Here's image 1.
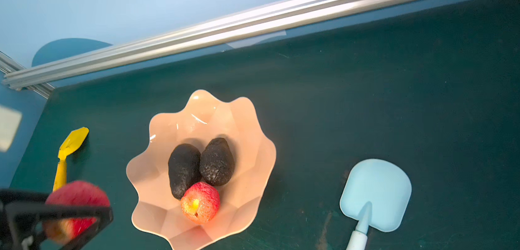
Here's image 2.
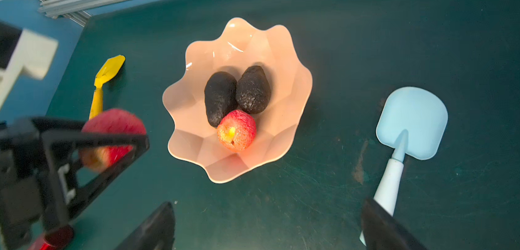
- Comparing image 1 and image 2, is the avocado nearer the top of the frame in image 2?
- yes
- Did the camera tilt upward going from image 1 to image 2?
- no
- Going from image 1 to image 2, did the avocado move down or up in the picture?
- up
